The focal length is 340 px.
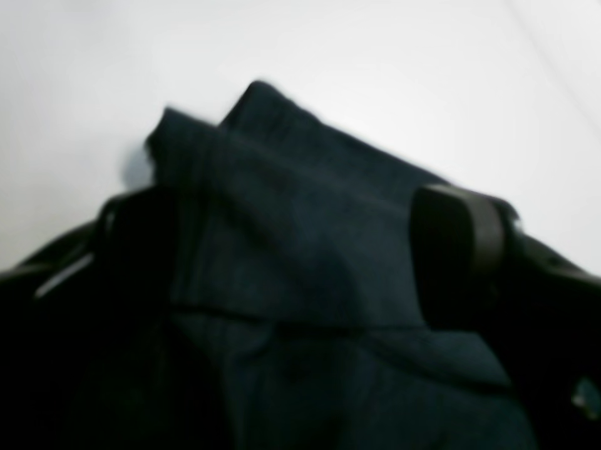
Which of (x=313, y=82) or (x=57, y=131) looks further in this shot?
(x=313, y=82)

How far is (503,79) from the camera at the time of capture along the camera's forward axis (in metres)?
0.241

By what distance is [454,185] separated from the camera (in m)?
0.190

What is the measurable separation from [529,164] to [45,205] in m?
0.260

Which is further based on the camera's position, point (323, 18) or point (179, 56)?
point (323, 18)

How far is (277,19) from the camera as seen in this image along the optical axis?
0.186 meters

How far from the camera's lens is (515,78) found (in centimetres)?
24.5

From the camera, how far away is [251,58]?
172mm

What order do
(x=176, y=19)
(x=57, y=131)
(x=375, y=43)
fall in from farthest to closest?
(x=375, y=43) > (x=176, y=19) > (x=57, y=131)

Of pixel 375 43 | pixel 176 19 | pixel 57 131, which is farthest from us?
pixel 375 43

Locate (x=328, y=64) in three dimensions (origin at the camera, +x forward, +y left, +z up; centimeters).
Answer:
(18.9, -1.5, 8.9)

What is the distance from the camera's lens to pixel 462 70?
22.8 cm

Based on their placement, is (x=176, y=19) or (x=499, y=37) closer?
(x=176, y=19)

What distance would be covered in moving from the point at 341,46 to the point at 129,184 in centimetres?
14.1

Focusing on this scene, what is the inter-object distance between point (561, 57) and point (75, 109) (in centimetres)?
34.6

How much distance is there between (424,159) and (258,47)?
108 millimetres

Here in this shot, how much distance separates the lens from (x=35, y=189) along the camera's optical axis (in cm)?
12.1

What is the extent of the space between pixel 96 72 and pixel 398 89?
6.14 inches

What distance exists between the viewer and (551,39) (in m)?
0.282

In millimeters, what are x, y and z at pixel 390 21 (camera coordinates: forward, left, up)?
(219, -58, 131)

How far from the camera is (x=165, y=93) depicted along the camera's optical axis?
150mm

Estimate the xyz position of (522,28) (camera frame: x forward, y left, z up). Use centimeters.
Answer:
(27.2, -17.7, 15.7)

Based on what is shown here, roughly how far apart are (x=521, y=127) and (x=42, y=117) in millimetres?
268
